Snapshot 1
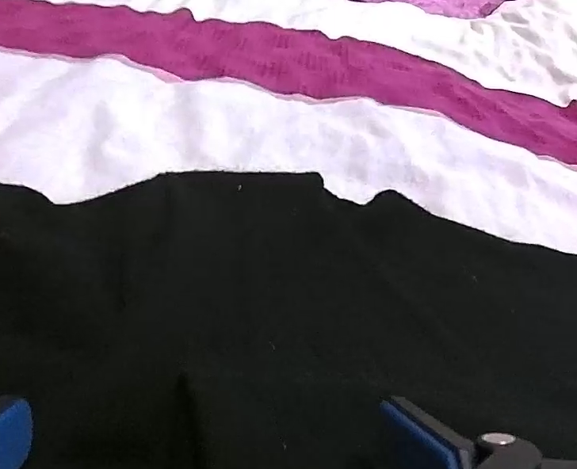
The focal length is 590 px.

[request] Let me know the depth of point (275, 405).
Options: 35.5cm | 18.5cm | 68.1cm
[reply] 18.5cm
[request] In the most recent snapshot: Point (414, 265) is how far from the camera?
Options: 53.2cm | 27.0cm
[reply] 27.0cm
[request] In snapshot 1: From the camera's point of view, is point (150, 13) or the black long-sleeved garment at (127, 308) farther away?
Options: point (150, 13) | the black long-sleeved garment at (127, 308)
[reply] point (150, 13)
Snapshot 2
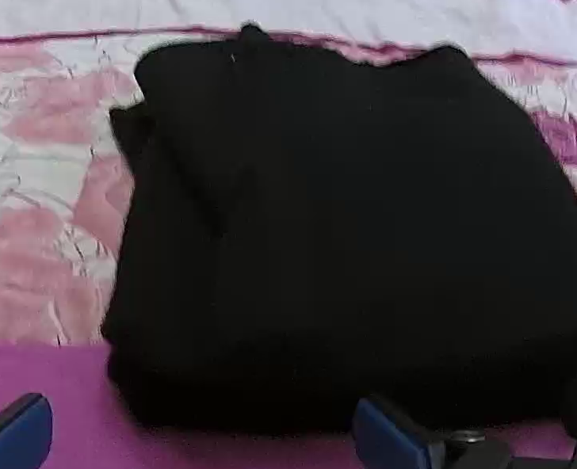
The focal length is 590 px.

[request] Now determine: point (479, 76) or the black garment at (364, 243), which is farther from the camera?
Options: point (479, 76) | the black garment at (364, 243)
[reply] point (479, 76)
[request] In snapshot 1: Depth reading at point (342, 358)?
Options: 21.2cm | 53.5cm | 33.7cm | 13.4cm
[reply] 21.2cm
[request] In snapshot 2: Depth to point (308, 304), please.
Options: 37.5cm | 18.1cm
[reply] 18.1cm
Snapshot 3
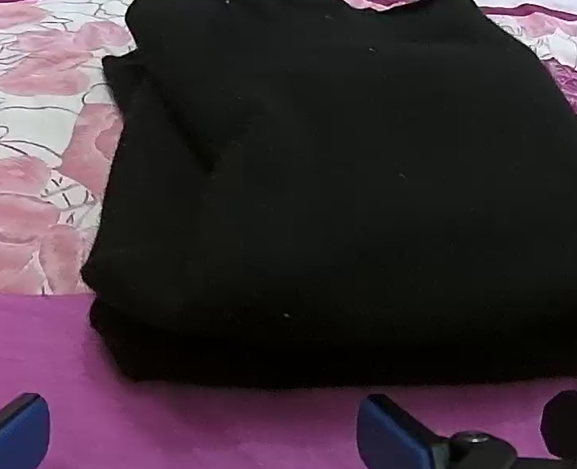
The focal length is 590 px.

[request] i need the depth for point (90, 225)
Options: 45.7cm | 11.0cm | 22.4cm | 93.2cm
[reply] 22.4cm
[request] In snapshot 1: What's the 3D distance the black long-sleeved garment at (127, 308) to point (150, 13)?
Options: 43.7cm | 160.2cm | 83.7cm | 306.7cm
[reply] 43.7cm
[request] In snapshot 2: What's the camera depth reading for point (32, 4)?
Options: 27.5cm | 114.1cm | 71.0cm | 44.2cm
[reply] 44.2cm
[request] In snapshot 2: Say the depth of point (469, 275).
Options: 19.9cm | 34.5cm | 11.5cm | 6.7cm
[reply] 19.9cm
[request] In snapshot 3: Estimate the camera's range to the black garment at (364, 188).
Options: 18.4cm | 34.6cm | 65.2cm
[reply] 18.4cm
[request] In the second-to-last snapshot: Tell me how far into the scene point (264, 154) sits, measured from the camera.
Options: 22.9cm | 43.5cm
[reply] 22.9cm
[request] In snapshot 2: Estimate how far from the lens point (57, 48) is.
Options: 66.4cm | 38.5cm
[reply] 38.5cm
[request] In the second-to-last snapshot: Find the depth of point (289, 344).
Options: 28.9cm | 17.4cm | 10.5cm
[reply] 17.4cm
